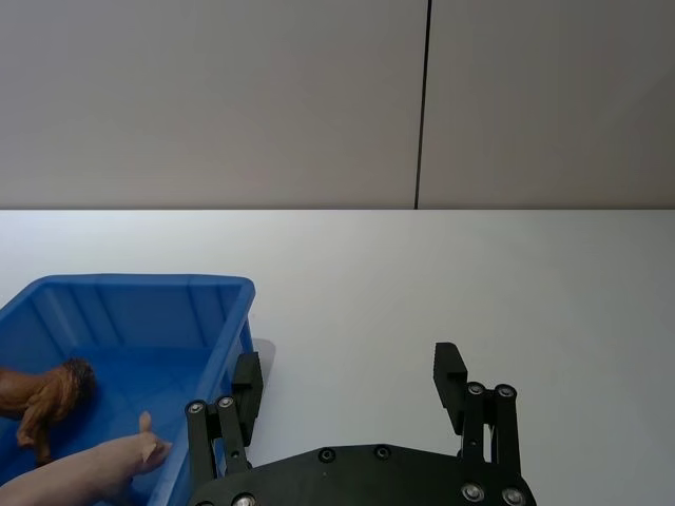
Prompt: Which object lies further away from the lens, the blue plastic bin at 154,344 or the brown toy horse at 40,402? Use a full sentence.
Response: In this photo, of the blue plastic bin at 154,344 and the brown toy horse at 40,402, the more distant one is the blue plastic bin.

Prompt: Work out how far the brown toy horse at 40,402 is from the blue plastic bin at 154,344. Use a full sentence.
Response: The segment joining the brown toy horse at 40,402 and the blue plastic bin at 154,344 has a length of 9.5 cm.

